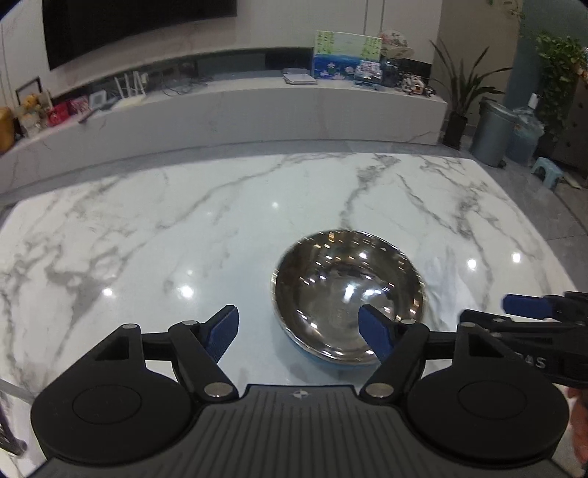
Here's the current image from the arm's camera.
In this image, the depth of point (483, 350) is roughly 0.07 m.
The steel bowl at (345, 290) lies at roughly 0.24 m from the camera.
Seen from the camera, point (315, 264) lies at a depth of 0.24 m.
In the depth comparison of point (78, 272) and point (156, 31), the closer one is point (78, 272).
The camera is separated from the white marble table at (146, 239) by 0.34 m.
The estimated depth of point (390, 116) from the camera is 1.33 m.
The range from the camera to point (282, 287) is 0.22 m.
